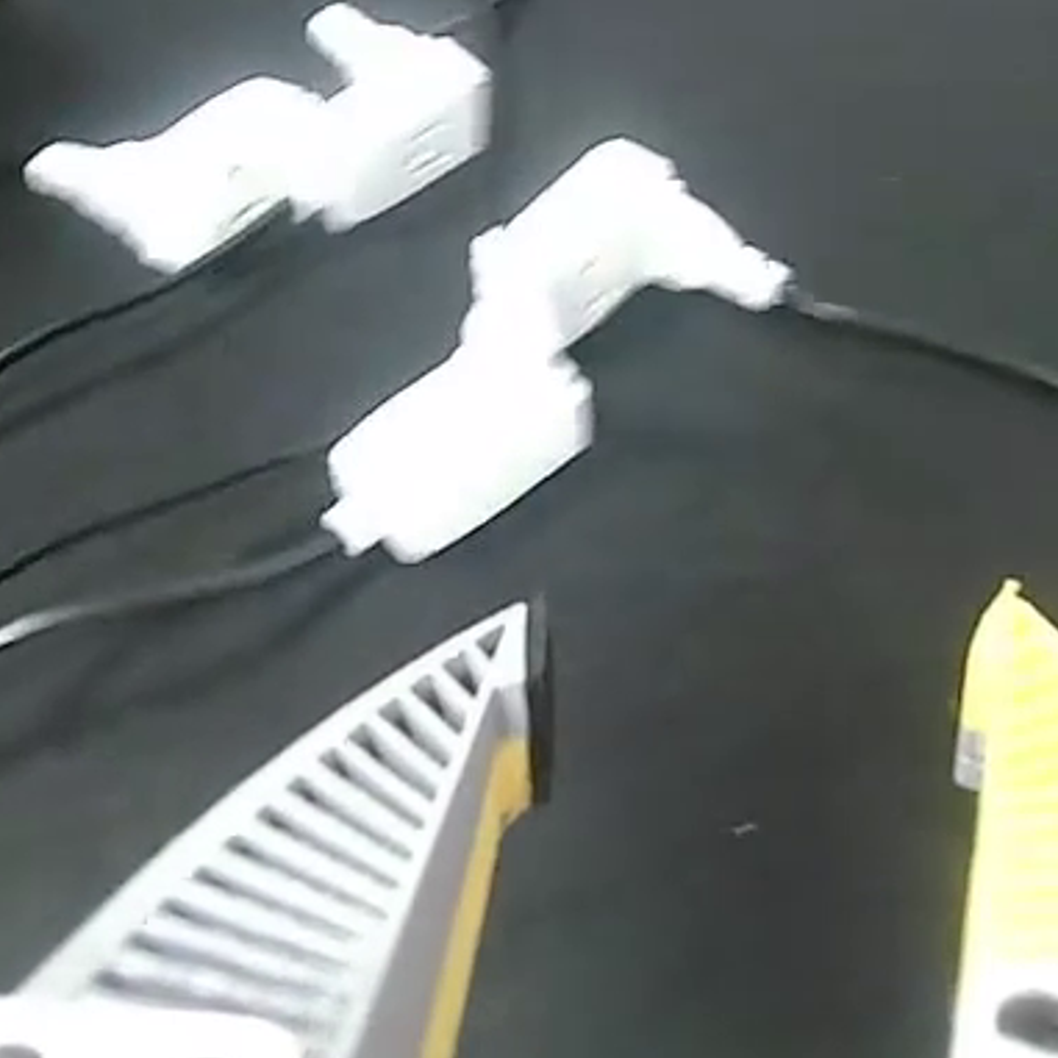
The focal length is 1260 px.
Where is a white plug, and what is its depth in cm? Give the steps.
Position in the image: (615, 229)
Edge pixels: (597, 149), (626, 299)
Span in pixels = sqrt((626 - 597)^2 + (299 - 149)^2) = 153 px
Actual span: about 3.8 cm
Distance from the camera = focal length * actual span / span in pixels = 1260 * 3.8 / 153 = 31.3 cm
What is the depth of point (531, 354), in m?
0.282
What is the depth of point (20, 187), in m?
0.353
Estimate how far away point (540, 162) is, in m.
0.355
